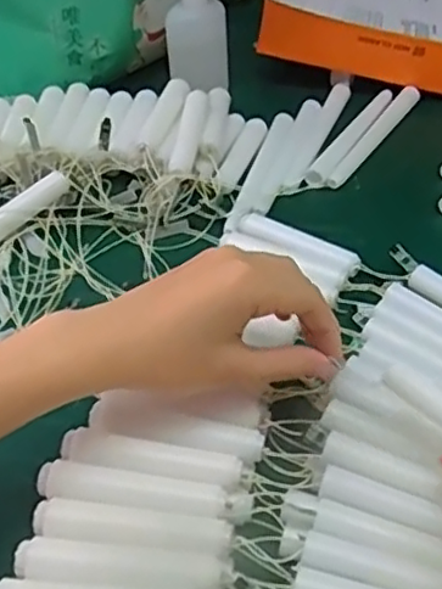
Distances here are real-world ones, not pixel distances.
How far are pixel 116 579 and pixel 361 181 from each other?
356 mm

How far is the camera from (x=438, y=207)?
1.774 feet

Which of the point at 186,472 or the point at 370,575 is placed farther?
the point at 186,472

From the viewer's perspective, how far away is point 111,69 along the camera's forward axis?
2.202ft

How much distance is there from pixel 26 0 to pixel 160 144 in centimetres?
17.4

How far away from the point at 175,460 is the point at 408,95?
0.414 metres

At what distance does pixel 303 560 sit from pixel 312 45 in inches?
18.05

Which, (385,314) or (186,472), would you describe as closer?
(186,472)

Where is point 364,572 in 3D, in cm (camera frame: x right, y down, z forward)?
(6.3, 12.2, 32.8)

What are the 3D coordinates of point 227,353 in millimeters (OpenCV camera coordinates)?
(3, 28, 352)

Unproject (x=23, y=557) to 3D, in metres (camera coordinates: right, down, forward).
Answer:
(-0.087, 0.117, 0.336)

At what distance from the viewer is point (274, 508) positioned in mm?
367

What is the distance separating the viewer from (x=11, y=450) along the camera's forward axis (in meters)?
0.417

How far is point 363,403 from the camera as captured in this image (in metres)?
0.390

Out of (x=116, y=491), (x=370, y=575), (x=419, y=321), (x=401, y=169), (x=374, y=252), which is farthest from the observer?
(x=401, y=169)

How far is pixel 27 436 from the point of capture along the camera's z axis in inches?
16.58

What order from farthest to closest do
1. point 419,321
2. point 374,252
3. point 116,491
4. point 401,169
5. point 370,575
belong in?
point 401,169 → point 374,252 → point 419,321 → point 116,491 → point 370,575

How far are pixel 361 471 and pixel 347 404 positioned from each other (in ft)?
0.125

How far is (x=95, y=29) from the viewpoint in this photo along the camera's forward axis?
62.8 centimetres

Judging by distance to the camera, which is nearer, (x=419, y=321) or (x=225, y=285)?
(x=225, y=285)

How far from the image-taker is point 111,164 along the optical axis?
566mm

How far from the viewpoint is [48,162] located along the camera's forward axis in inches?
22.29

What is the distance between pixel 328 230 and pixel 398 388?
20.3cm
